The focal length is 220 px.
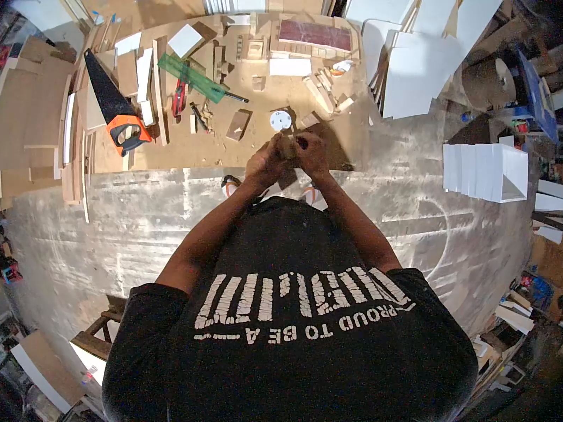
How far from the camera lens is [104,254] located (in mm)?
1576

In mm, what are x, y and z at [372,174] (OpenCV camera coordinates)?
(643, -257, 1426)

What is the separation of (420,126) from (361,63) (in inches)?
48.54

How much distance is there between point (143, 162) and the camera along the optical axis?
1.805 feet

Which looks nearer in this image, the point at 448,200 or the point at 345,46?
the point at 345,46

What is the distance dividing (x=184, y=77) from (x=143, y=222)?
51.07 inches

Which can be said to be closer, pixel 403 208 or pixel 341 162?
pixel 341 162

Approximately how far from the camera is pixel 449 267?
176.6 cm

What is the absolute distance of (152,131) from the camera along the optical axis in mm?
529

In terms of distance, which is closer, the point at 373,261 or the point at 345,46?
the point at 373,261

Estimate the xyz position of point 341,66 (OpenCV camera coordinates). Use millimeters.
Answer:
(171, -401, 487)

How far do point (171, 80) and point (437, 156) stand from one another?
2014mm

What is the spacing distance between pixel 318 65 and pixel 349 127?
21.3cm

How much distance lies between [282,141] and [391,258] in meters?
0.377

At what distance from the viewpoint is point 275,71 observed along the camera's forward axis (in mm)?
528

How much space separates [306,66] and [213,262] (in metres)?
0.576

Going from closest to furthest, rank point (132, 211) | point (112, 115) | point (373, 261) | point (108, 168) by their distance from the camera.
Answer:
point (373, 261)
point (112, 115)
point (108, 168)
point (132, 211)

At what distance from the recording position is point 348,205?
44.4 cm

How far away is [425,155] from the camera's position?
1.490 meters

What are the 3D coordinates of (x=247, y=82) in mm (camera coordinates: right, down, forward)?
(-93, -363, 530)

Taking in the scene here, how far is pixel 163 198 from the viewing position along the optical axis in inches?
55.82

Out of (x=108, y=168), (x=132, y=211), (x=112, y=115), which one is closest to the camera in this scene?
(x=112, y=115)

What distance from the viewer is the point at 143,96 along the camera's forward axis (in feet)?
1.528
